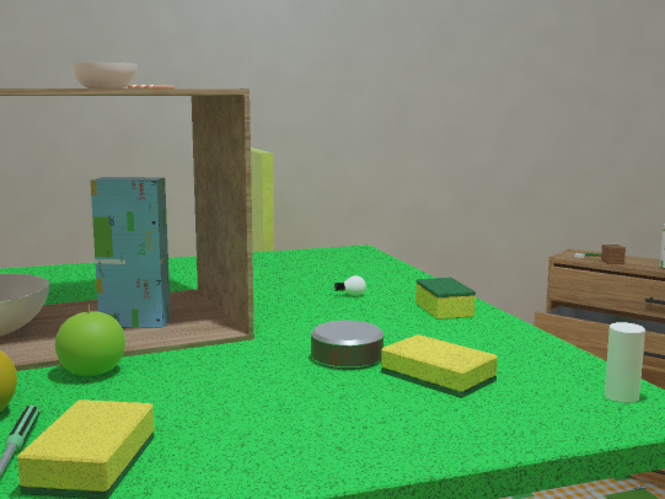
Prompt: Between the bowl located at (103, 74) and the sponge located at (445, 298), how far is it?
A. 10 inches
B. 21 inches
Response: B. 21 inches

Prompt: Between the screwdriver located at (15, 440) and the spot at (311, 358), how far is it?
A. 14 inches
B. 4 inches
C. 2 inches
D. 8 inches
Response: A. 14 inches

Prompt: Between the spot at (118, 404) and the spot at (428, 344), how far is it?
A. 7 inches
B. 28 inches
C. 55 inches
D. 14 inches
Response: D. 14 inches

